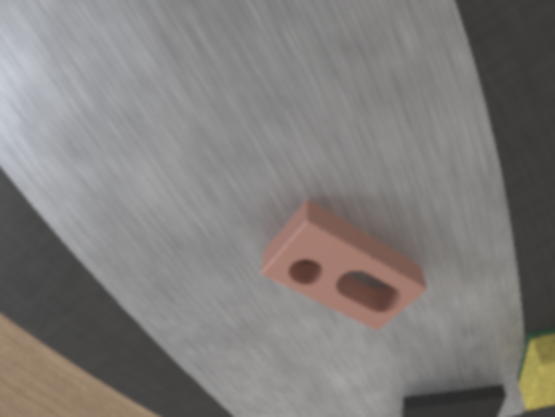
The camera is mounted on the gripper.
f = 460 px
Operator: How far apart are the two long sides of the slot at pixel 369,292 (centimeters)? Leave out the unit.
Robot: 2.5
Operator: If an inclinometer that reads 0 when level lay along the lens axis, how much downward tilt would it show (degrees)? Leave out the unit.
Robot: 54
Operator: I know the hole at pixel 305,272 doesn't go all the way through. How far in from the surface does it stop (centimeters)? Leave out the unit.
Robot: 1.9
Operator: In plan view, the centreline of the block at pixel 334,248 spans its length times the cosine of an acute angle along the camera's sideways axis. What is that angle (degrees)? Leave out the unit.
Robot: 32
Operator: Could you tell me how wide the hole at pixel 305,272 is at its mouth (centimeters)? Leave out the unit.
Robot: 2.1
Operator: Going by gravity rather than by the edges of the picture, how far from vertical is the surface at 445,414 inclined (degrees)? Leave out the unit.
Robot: 88
